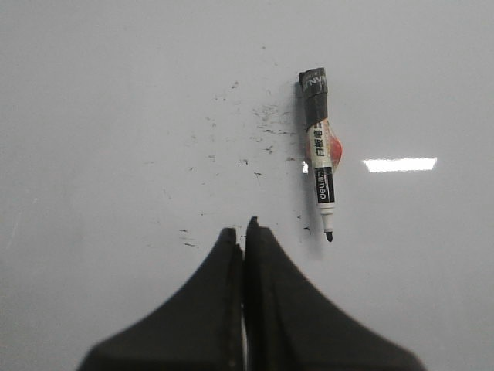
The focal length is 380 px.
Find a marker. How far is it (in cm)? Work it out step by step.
Location: (312, 79)
Edges: (311, 70), (332, 231)
Apparent size = sqrt((332 - 311)^2 + (231 - 70)^2) = 162 px
True size: about 12.9 cm
Distance from the camera = focal length * true size / apparent size = 380 * 12.9 / 162 = 30.3 cm
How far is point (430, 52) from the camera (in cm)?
32.2
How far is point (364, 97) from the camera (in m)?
0.324
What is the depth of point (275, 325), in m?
0.071
